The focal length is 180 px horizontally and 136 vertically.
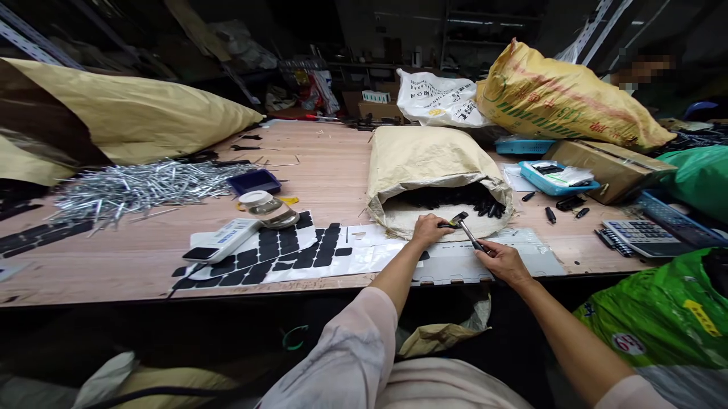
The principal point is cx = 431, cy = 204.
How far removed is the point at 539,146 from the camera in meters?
0.725

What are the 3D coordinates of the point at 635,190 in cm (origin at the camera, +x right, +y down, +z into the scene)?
(65.5, -6.0, 58.3)

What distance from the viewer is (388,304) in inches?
10.47

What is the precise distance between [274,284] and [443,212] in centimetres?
44.7

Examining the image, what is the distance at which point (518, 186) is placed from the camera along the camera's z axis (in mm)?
676

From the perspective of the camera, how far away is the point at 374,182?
533mm

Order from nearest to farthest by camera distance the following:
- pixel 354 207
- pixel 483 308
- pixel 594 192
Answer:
1. pixel 483 308
2. pixel 354 207
3. pixel 594 192

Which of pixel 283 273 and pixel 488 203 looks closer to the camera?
pixel 283 273

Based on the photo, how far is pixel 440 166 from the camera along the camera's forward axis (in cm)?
59.2

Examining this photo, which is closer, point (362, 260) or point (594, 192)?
point (362, 260)

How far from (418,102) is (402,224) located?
90.1 centimetres

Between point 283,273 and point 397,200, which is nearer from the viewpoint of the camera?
point 283,273

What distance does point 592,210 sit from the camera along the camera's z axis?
0.621 m

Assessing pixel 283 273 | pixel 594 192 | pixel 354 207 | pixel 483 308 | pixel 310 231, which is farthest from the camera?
pixel 594 192

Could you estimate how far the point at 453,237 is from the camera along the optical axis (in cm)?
48.1

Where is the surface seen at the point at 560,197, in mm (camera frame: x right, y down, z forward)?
(474, -32, 669)

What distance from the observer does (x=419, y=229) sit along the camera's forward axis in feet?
1.440

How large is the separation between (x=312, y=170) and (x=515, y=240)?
77.5cm

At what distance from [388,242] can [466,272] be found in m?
0.213

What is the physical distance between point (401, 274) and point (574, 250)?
46.5 cm

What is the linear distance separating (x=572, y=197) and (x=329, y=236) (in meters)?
0.804

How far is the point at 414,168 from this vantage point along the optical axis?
1.863 ft

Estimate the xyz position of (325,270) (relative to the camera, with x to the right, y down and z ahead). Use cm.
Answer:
(-23.8, 19.6, 40.5)
